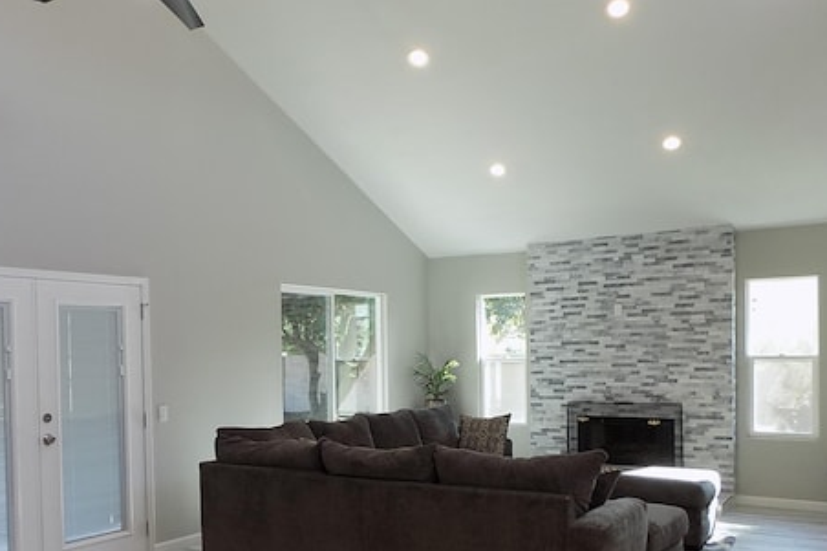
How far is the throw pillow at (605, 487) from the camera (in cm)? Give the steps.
Opposite edges: (611, 466), (594, 508)
Actual size ≈ 23.4 cm
Size in pixels = √((611 − 594)² + (508 − 466)²) = 45 px
Focal length ≈ 790 px
Distance = focal length × actual size / size in pixels = 790 × 23.4 / 45 = 410.8 cm
